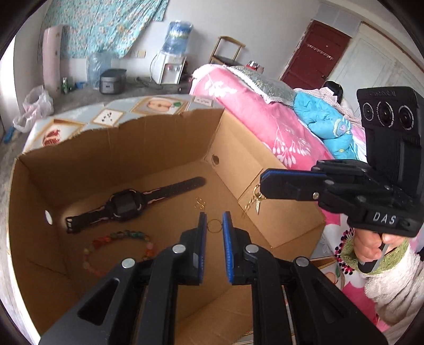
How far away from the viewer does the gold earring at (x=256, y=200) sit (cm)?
24.0 cm
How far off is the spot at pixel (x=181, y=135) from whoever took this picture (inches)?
8.9 in
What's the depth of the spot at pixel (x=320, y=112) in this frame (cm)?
63.1 cm
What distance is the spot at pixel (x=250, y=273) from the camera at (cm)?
6.9 cm
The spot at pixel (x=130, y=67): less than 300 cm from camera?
yes
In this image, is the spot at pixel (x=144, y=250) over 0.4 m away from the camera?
no
